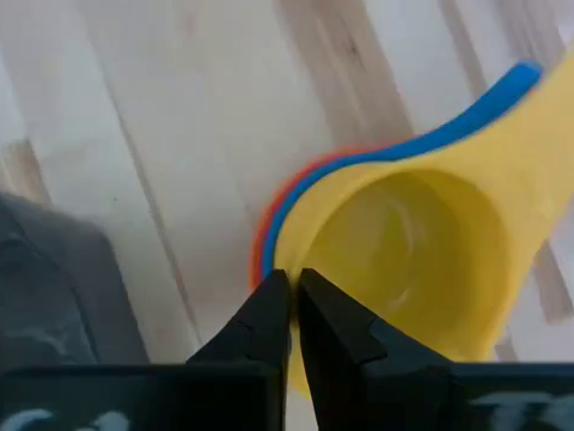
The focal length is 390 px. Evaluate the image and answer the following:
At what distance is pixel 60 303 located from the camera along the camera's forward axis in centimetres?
16.7

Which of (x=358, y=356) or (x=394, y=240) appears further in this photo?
(x=394, y=240)

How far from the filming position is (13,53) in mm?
173

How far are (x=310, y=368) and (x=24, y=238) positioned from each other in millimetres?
149

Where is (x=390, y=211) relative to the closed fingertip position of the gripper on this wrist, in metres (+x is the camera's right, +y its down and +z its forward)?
(0.034, -0.021, 0.027)

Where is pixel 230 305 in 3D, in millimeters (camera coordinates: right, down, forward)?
(-26, 41, 173)

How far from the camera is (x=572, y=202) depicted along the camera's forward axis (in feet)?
0.627

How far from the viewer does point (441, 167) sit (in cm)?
11.4

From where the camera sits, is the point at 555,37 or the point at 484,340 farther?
the point at 555,37

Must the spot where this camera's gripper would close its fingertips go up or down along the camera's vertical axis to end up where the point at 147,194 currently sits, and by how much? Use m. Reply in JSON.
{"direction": "up", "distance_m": 0.030}

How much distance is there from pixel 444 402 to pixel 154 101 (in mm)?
174

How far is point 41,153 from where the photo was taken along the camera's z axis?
170 mm

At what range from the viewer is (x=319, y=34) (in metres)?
0.187

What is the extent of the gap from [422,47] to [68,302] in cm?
20.5

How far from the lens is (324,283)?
0.311 feet

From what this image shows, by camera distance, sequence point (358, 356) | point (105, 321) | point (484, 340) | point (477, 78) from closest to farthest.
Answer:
point (358, 356) < point (484, 340) < point (105, 321) < point (477, 78)

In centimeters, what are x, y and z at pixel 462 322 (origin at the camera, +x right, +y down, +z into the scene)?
(5.7, 3.5, 13.1)

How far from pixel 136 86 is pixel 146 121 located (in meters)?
0.017

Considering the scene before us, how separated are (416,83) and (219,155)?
0.327 ft

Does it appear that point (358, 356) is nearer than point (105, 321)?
Yes

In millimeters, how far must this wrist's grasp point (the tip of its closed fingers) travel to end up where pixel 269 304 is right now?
30

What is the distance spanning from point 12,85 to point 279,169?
0.432 feet

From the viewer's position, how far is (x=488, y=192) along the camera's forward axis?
120mm

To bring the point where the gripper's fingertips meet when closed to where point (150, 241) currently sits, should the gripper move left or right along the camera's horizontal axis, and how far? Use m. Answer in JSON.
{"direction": "left", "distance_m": 0.063}

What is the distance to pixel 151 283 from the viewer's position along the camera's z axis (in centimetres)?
17.0

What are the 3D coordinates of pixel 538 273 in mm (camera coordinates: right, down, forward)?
(116, 27, 187)

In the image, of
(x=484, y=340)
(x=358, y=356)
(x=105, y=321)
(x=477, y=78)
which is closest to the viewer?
(x=358, y=356)
